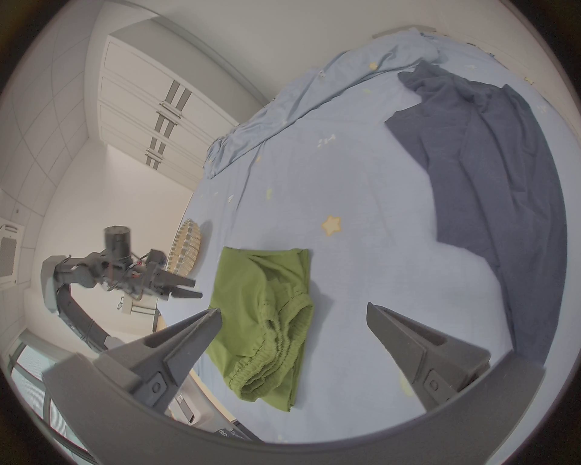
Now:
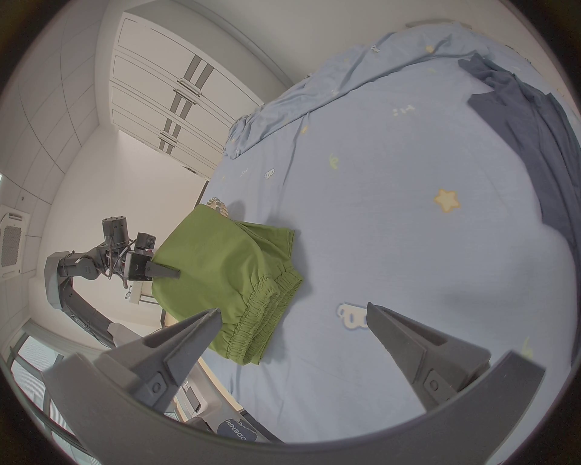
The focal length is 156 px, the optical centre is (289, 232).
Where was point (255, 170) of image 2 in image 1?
[222, 194]
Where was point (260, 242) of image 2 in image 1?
moved
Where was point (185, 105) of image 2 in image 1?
[168, 126]
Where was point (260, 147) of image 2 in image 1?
[228, 171]
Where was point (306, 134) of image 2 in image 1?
[258, 163]
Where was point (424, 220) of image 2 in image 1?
[312, 243]
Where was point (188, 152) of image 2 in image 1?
[173, 168]
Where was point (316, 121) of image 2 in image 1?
[268, 150]
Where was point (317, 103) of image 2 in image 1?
[271, 132]
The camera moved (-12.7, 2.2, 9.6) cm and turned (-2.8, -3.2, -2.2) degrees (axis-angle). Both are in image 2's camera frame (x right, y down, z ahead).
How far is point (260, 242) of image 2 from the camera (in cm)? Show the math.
Match in image 1: it moved, so can't triangulate
Estimated depth: about 27.8 cm
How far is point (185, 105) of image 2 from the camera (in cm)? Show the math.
Match in image 1: (168, 126)
Lens distortion: too large to triangulate
Estimated depth: about 99.5 cm
